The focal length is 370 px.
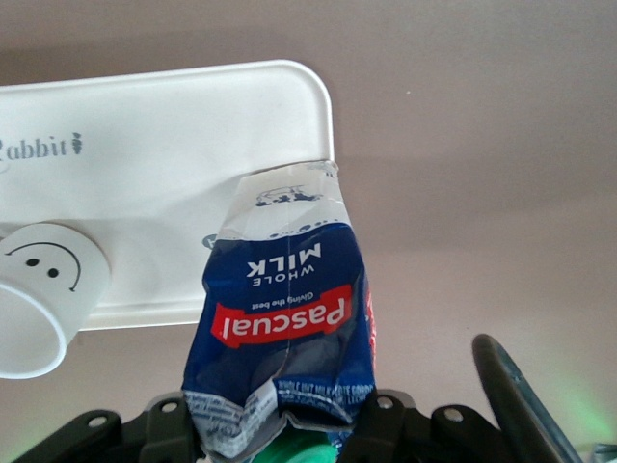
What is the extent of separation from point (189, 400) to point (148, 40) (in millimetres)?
243

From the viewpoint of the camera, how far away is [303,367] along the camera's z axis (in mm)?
111

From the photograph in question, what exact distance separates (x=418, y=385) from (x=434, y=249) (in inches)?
7.11

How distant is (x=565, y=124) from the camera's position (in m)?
0.285

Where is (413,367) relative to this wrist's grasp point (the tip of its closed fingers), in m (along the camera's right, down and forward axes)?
(0.123, 0.088, 0.245)

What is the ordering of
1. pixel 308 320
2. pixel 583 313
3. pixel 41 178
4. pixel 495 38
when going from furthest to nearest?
1. pixel 583 313
2. pixel 41 178
3. pixel 495 38
4. pixel 308 320

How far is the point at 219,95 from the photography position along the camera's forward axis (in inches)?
10.46

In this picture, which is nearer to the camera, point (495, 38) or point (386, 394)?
point (386, 394)

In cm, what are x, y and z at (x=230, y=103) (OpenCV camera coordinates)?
(-5.8, -9.3, 26.8)

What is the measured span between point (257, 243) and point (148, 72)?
172 millimetres

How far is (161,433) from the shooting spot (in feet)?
0.323

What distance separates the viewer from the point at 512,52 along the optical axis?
0.260m

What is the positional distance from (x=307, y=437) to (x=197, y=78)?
0.238m

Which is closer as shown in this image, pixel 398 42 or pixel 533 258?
pixel 398 42

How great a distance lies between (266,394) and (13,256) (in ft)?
0.816

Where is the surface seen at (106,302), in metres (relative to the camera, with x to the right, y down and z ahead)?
(-0.191, 0.065, 0.347)

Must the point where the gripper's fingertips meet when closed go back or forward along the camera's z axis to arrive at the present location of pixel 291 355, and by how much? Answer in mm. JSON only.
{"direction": "back", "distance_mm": 48}

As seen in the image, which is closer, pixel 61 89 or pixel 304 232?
pixel 304 232

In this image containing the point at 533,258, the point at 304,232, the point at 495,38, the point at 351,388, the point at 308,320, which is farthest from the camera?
the point at 533,258

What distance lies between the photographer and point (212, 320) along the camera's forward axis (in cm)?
13.4

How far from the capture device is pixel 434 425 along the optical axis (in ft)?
0.343

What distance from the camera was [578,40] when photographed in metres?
0.257

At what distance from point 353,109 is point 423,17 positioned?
7.5 centimetres

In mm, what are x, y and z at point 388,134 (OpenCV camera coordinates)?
(60, -76, 287)

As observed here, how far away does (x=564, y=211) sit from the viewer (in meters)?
0.321

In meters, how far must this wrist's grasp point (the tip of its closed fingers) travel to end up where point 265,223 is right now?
0.073

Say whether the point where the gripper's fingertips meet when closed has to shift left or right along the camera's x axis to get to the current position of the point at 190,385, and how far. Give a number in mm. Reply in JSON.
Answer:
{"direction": "left", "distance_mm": 26}
